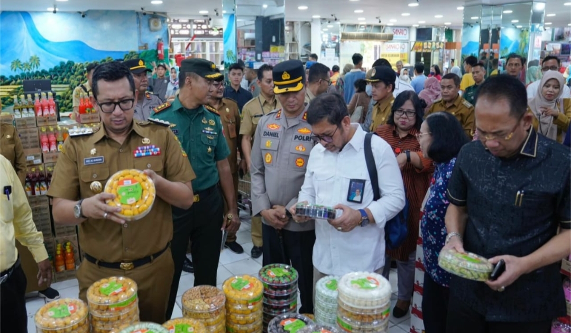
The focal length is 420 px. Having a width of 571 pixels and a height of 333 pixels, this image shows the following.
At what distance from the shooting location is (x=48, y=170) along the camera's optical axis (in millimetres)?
3920

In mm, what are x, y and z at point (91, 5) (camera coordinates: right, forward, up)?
(-4701, 10234, 3908)

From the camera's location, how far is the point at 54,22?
11086 mm

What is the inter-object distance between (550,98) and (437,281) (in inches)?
134

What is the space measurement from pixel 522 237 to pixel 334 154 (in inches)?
35.7

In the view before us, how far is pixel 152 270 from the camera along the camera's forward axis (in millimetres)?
1899

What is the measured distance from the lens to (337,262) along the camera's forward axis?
2139 millimetres

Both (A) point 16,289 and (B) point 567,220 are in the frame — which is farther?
(A) point 16,289

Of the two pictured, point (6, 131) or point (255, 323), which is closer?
point (255, 323)

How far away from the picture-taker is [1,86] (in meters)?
10.4

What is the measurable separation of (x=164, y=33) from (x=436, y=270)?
472 inches

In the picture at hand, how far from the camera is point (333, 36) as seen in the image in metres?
16.9

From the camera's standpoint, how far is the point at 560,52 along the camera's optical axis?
12.9 m

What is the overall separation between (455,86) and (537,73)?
6.48m

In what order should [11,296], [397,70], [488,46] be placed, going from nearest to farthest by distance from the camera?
[11,296] → [488,46] → [397,70]

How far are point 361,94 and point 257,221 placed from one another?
207 centimetres

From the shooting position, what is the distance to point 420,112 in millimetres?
3033

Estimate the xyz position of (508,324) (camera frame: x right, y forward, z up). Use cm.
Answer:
(86, 162, -61)

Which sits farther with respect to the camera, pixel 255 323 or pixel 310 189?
pixel 310 189

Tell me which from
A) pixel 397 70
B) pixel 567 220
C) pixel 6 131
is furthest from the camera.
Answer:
pixel 397 70

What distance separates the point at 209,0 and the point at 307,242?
28.0 feet

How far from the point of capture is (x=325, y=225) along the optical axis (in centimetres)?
217

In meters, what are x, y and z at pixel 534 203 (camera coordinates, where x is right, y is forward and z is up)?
(0.89, 1.50, -0.13)
